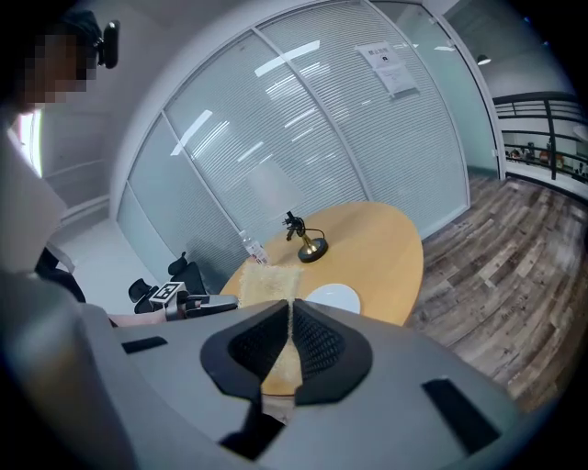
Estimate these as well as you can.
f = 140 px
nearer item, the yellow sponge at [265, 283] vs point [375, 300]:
The yellow sponge at [265, 283].
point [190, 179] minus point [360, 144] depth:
24 cm.
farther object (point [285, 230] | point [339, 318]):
Point [285, 230].
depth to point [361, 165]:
89 cm.
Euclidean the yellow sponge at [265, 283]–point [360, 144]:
110 cm.
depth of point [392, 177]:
88 cm.
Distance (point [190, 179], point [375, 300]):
154 cm.
